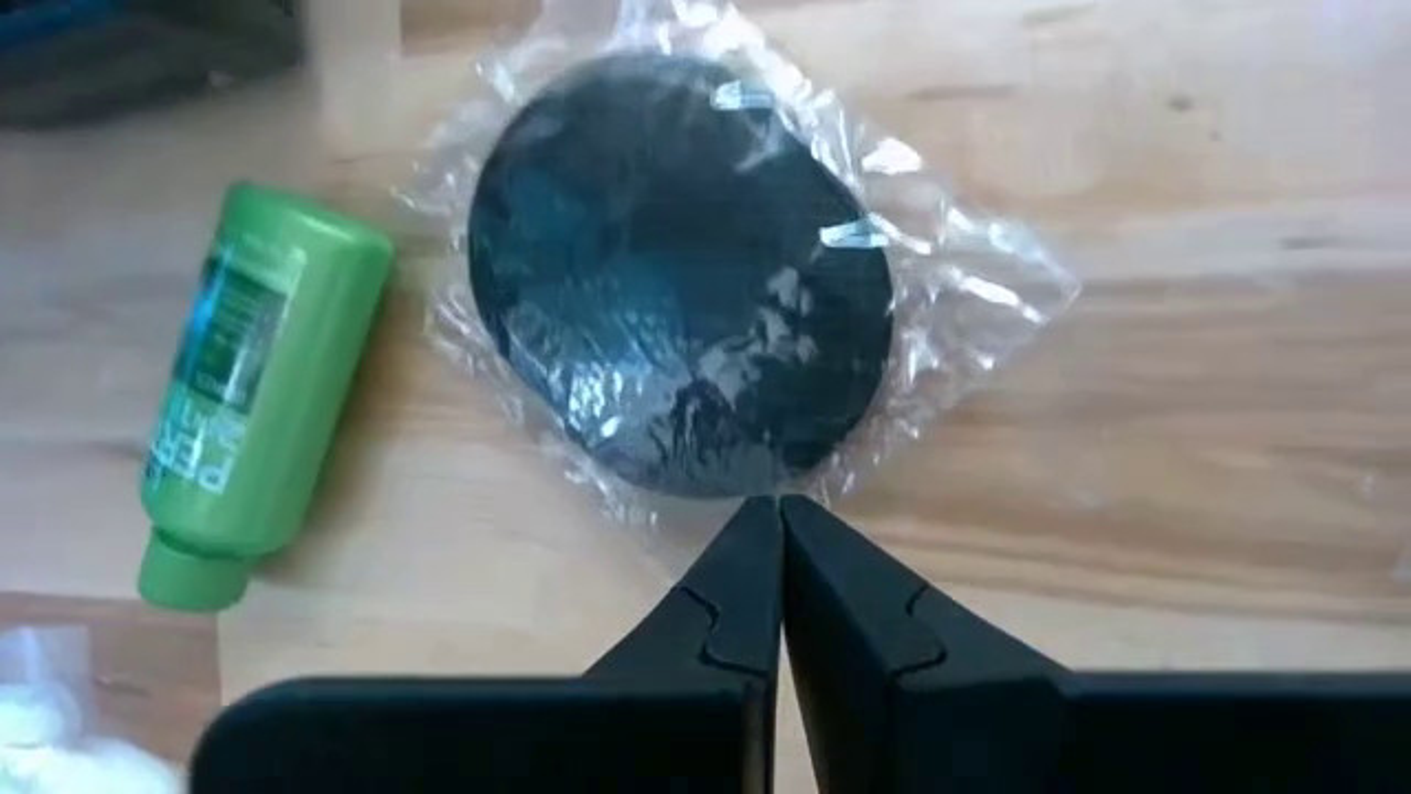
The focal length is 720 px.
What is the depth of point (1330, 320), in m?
0.125
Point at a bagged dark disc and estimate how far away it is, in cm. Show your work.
Pixel: (684, 279)
Endpoints: (528, 103), (831, 453)
Apparent span = √((831 − 528)² + (453 − 103)²) = 463 px
Actual span ≈ 9.4 cm
Distance from the camera = focal length × actual span ÷ apparent span = 720 × 9.4 ÷ 463 = 14.6 cm
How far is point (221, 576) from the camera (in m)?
0.165
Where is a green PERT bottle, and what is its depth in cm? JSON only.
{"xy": [296, 263], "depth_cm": 14.7}
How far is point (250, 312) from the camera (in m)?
0.150
